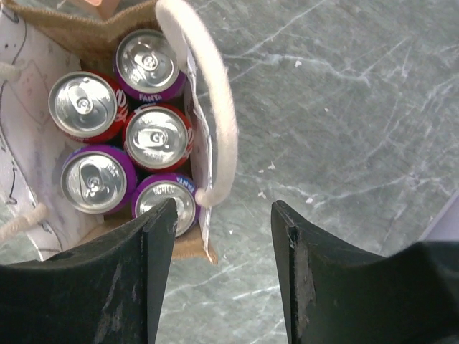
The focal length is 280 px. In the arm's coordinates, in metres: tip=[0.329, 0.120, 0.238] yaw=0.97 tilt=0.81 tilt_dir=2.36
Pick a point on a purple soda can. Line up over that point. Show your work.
Purple soda can: pixel (99, 177)
Spot straight below the gripper: (223, 195)
Offset right in the image ≈ -0.095 m
Offset up in the image ≈ 0.003 m
Image right, in the arm's axes = (cos(yaw), sin(yaw)) = (cos(0.97), sin(0.97)) = (0.565, 0.825)
Image up, in the arm's axes = (-sin(yaw), cos(yaw)) = (-0.825, 0.565)
Move = offset right × image right + offset up × image up = -0.095 × (0.565, 0.825) + 0.003 × (-0.825, 0.565) = (-0.056, -0.077) m
Target = tip + move = (0.329, 0.120) + (-0.056, -0.077) = (0.273, 0.043) m
Length of the move = √((-0.056)² + (-0.077)²) = 0.095 m
Lined up to begin with (within 0.02 m)? 0.095 ≥ 0.02, so no
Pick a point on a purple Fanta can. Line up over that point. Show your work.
Purple Fanta can: pixel (158, 188)
Spot straight below the gripper: (223, 195)
Offset right in the image ≈ -0.045 m
Offset up in the image ≈ -0.009 m (as if seen from straight overhead; perspective puts the point's pixel above the landing spot)
Image right, in the arm's axes = (cos(yaw), sin(yaw)) = (cos(0.97), sin(0.97)) = (0.565, 0.825)
Image up, in the arm's axes = (-sin(yaw), cos(yaw)) = (-0.825, 0.565)
Move = offset right × image right + offset up × image up = -0.045 × (0.565, 0.825) + (-0.009) × (-0.825, 0.565) = (-0.018, -0.042) m
Target = tip + move = (0.329, 0.120) + (-0.018, -0.042) = (0.311, 0.078) m
Length of the move = √((-0.018)² + (-0.042)²) = 0.046 m
Lined up to begin with (within 0.02 m)? 0.046 ≥ 0.02, so no
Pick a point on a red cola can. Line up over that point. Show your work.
Red cola can: pixel (88, 104)
Spot straight below the gripper: (223, 195)
Offset right in the image ≈ -0.102 m
Offset up in the image ≈ 0.065 m
Image right, in the arm's axes = (cos(yaw), sin(yaw)) = (cos(0.97), sin(0.97)) = (0.565, 0.825)
Image up, in the arm's axes = (-sin(yaw), cos(yaw)) = (-0.825, 0.565)
Move = offset right × image right + offset up × image up = -0.102 × (0.565, 0.825) + 0.065 × (-0.825, 0.565) = (-0.111, -0.047) m
Target = tip + move = (0.329, 0.120) + (-0.111, -0.047) = (0.218, 0.073) m
Length of the move = √((-0.111)² + (-0.047)²) = 0.121 m
Lined up to begin with (within 0.02 m)? 0.121 ≥ 0.02, so no
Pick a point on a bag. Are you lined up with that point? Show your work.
Bag: pixel (34, 61)
Spot straight below the gripper: (223, 195)
Offset right in the image ≈ -0.145 m
Offset up in the image ≈ 0.100 m
Image right, in the arm's axes = (cos(yaw), sin(yaw)) = (cos(0.97), sin(0.97)) = (0.565, 0.825)
Image up, in the arm's axes = (-sin(yaw), cos(yaw)) = (-0.825, 0.565)
Move = offset right × image right + offset up × image up = -0.145 × (0.565, 0.825) + 0.100 × (-0.825, 0.565) = (-0.164, -0.063) m
Target = tip + move = (0.329, 0.120) + (-0.164, -0.063) = (0.165, 0.057) m
Length of the move = √((-0.164)² + (-0.063)²) = 0.176 m
Lined up (within 0.02 m)? 0.176 ≥ 0.02, so no
